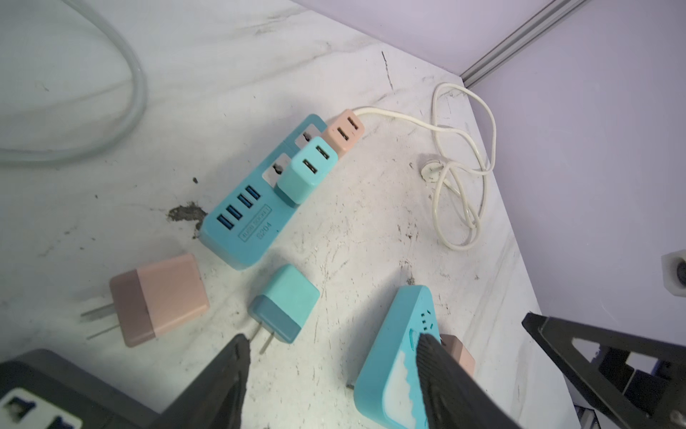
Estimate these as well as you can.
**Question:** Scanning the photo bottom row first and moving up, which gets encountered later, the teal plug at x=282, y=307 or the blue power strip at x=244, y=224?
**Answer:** The blue power strip.

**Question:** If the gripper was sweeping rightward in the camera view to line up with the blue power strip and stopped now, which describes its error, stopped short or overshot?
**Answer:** Overshot.

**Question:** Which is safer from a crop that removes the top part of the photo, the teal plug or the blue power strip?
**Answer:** The teal plug.

